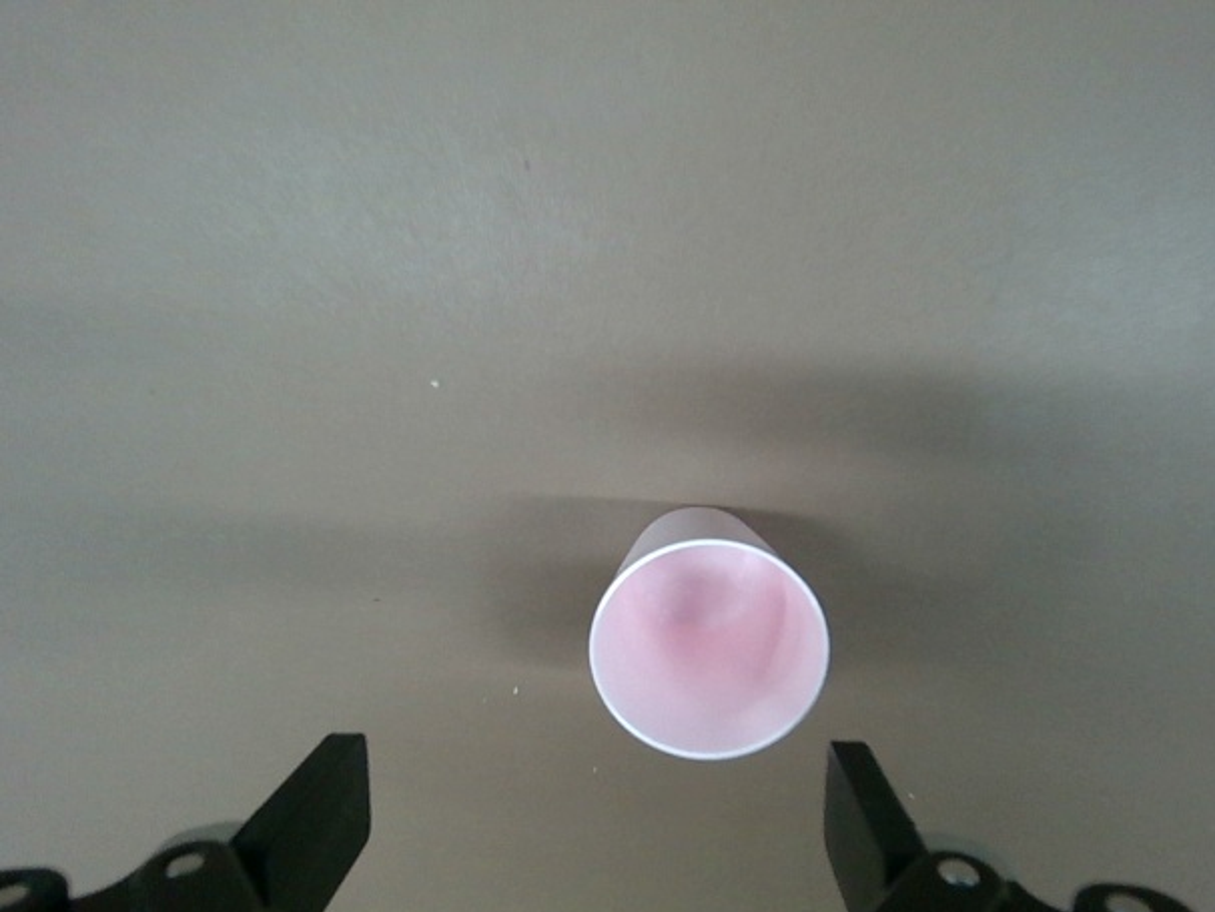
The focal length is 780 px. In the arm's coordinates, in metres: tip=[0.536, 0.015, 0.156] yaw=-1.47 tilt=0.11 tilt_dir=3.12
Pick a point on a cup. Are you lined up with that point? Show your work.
Cup: at (708, 632)
Spot straight below the gripper: (628, 561)
Offset right in the image ≈ 0.033 m
Offset up in the image ≈ -0.028 m
Image right, in the arm's axes = (cos(yaw), sin(yaw)) = (cos(-1.47), sin(-1.47)) = (0.101, -0.995)
Image up, in the arm's axes = (-sin(yaw), cos(yaw)) = (0.995, 0.101)
Move = offset right × image right + offset up × image up = 0.033 × (0.101, -0.995) + (-0.028) × (0.995, 0.101) = (-0.025, -0.036) m
New position = tip + move = (0.536, 0.015) + (-0.025, -0.036) = (0.511, -0.021) m
Length of the move = √((-0.025)² + (-0.036)²) = 0.044 m
Lined up (within 0.02 m)? 0.044 ≥ 0.02, so no
